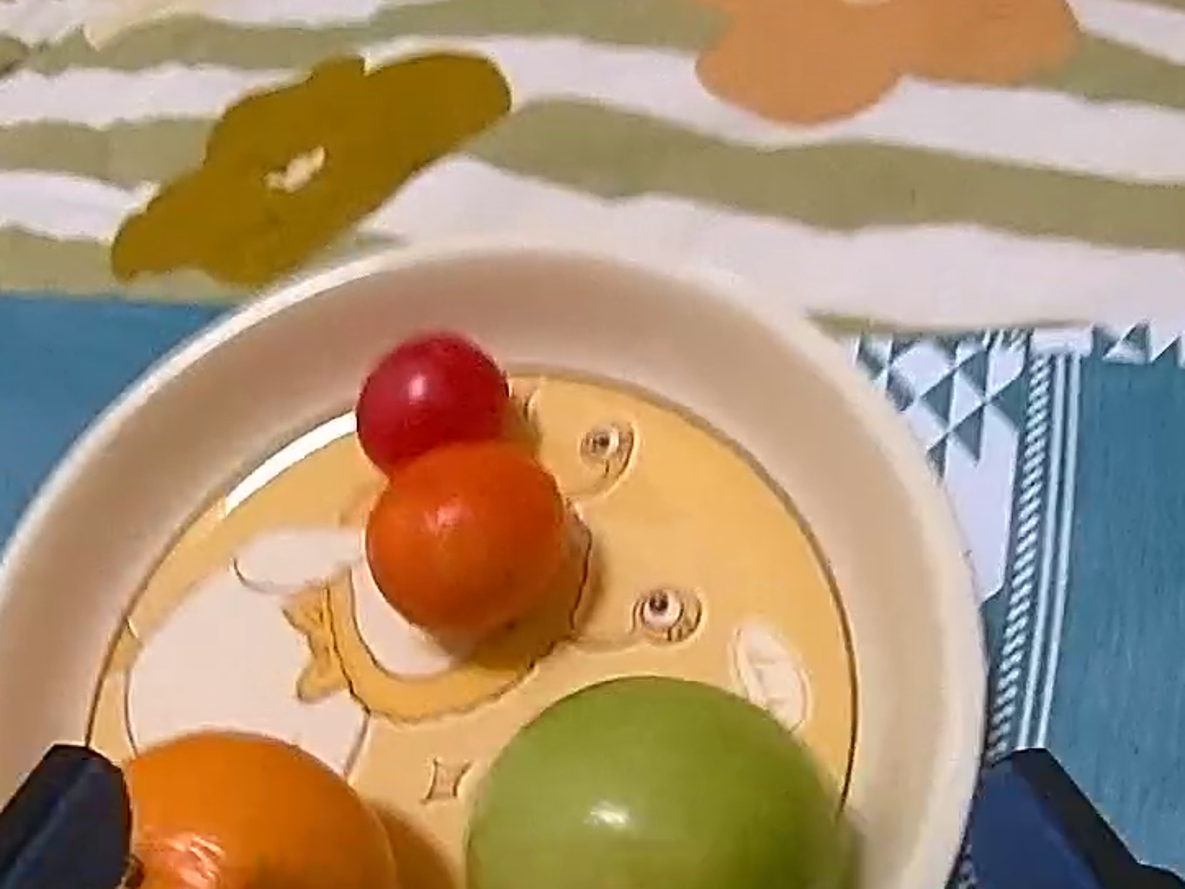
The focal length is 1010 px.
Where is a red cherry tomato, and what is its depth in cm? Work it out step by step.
Position in the image: (436, 388)
Endpoints: (356, 422), (501, 372)
Size in the image = √((501 − 356)² + (422 − 372)²) = 153 px
Actual size ≈ 3.2 cm
Distance from the camera = focal length × actual size ÷ size in the image = 1010 × 3.2 ÷ 153 = 21.1 cm
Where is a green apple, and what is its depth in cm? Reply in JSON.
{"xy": [653, 832], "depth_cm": 12.0}
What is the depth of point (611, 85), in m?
0.606
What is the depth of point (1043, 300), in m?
0.435
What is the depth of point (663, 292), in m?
0.204
